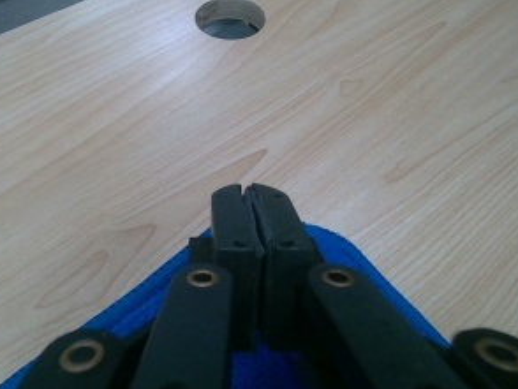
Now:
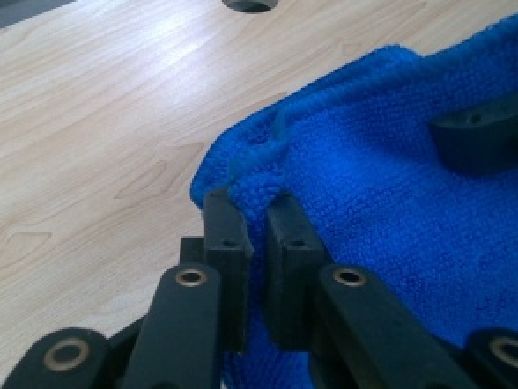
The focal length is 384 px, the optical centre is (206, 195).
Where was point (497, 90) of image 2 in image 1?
moved
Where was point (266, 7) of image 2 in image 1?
[250, 31]
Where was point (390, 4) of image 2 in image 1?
[401, 25]
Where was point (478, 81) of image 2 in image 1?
moved
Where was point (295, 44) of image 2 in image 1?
[281, 82]
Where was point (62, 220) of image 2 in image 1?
out of view
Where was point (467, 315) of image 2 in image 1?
out of view
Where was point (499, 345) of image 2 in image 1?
on the gripper
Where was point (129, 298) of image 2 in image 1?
out of view
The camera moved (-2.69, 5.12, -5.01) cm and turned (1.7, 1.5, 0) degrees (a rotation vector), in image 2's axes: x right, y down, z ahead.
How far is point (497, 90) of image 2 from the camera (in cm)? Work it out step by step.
Same point in image 1: it moved, so can't triangulate
Estimated depth ≈ 10.4 cm
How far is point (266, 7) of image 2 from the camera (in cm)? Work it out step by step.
Same point in image 1: (250, 31)
Lens distortion: small
Corrected for the turn = (250, 31) rotated by (-1.7, -1.5, 0) degrees = (239, 45)
Disparity in y = 45 − 7 = 38 px
Pixels from centre = 45 − 195 = -150 px
Depth = (focal length × move down − pixels from centre × move ahead) / disparity = (384 × 5.12 − (-150) × (-5.01)) / 38 = (1966.08 − 751.5) / 38 = 1214.58 / 38 = 32.0 cm
